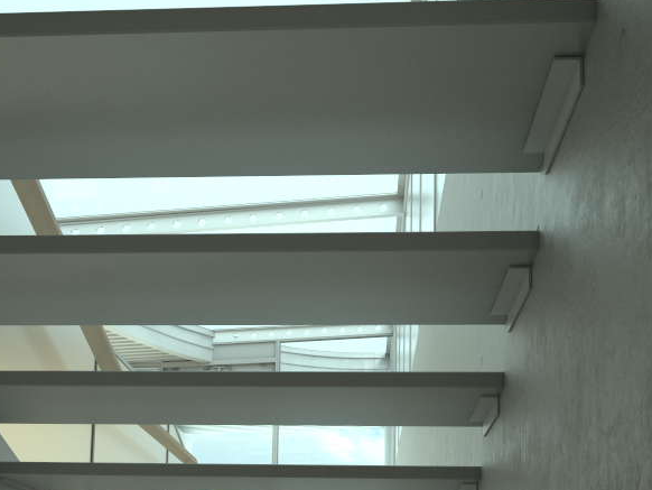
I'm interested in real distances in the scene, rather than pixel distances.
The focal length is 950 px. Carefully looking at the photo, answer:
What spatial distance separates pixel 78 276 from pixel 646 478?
1.39 m

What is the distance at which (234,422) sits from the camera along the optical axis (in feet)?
9.13

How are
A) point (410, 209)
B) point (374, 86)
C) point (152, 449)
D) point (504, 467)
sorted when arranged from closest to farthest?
point (374, 86)
point (504, 467)
point (152, 449)
point (410, 209)

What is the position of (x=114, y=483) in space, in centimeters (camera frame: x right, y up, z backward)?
(-68, -74, -295)

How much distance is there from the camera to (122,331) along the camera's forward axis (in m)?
14.1

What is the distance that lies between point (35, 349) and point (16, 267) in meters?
1.44

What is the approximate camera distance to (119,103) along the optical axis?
1.79 meters

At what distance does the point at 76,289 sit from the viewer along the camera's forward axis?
7.23 feet

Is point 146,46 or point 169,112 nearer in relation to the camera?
point 146,46

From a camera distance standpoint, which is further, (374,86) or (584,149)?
(374,86)

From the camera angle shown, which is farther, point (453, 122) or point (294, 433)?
point (294, 433)

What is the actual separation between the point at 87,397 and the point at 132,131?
35.9 inches

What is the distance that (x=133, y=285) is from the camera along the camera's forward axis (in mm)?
2171

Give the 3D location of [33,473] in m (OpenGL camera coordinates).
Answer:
(-0.89, -0.67, -2.80)

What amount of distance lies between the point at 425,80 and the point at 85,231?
1028 centimetres

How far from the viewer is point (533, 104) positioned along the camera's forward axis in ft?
5.84

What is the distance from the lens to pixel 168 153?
1.95 m

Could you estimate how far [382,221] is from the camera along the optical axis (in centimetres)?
1221

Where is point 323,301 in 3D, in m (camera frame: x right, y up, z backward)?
(-0.01, -0.13, -2.25)

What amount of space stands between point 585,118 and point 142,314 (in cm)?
119

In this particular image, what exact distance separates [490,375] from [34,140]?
1170 mm

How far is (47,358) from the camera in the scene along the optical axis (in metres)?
3.55

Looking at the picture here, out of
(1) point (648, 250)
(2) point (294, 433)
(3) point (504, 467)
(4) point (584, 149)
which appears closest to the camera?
(1) point (648, 250)
